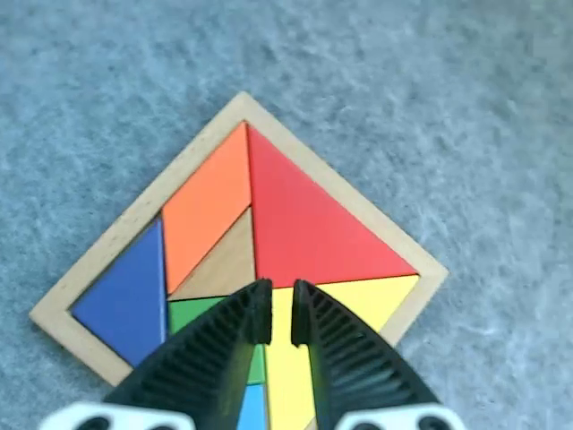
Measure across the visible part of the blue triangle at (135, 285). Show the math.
True size ≈ 2.8 cm
Edge pixels: (112, 263), (166, 313)
Size in the image = √((166 − 112)² + (313 − 263)²) = 74 px
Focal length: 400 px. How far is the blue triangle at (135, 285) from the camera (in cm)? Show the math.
Distance from the camera = focal length × true size ÷ size in the image = 400 × 2.8 ÷ 74 = 15.1 cm
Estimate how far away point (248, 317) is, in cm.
10.6
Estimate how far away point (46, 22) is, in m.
0.167
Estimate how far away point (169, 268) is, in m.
0.156
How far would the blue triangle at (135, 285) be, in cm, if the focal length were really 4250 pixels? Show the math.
Distance from the camera = focal length × true size ÷ size in the image = 4250 × 2.8 ÷ 74 = 160.8 cm
